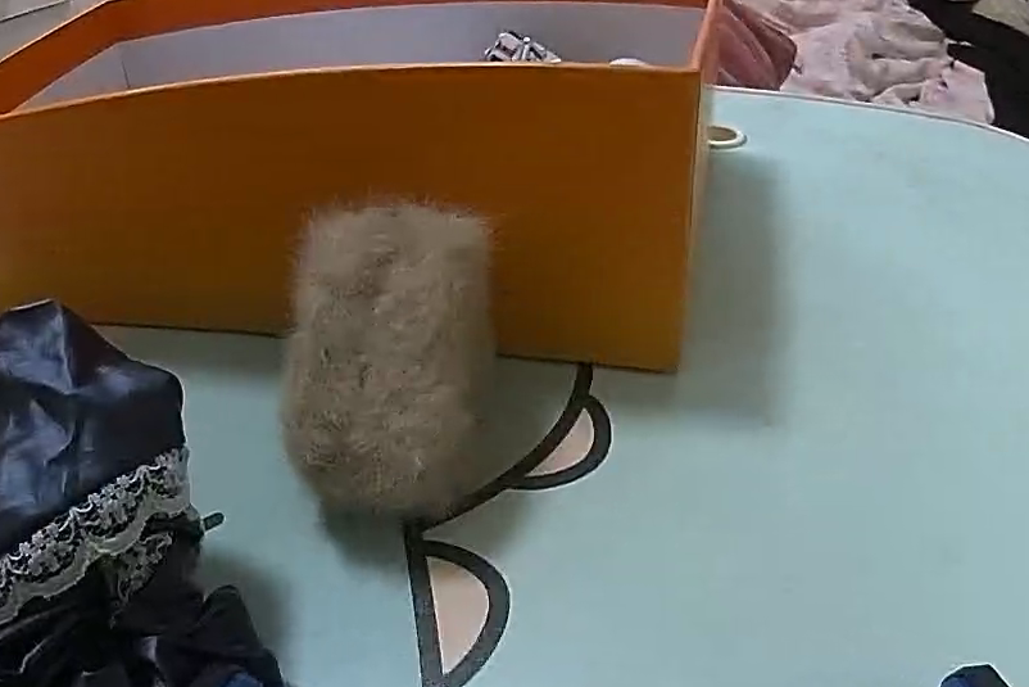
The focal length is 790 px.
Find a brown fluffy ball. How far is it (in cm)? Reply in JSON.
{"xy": [388, 357], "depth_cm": 12.6}
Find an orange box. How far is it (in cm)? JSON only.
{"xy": [137, 171], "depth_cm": 14.8}
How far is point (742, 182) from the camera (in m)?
0.235
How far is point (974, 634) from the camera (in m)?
0.123
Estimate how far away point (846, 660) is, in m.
0.121
